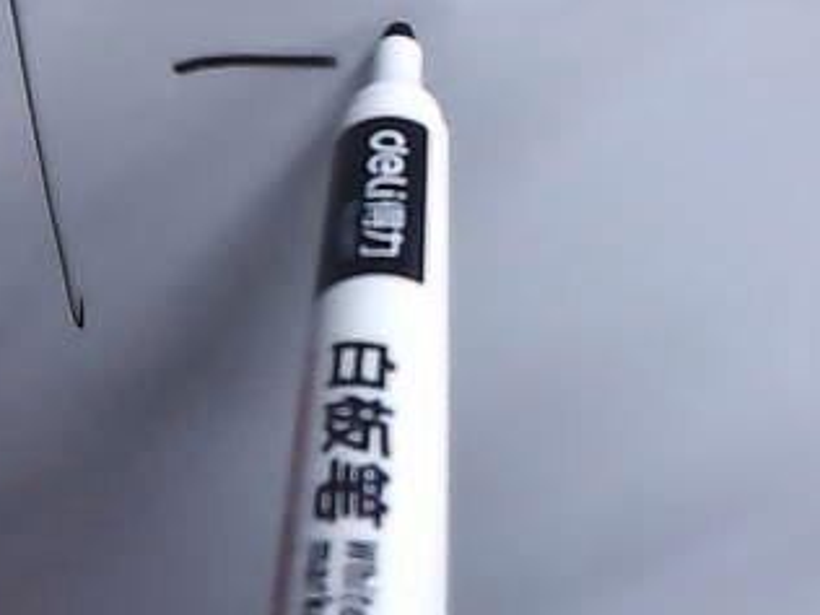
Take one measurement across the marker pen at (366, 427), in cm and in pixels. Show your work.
True span ≈ 1.4 cm
Opposite edges: (296, 418), (448, 439)
Apparent span = √((448 - 296)² + (439 - 418)²) = 153 px
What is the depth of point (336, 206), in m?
0.134
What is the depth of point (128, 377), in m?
0.244
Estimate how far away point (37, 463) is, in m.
0.271
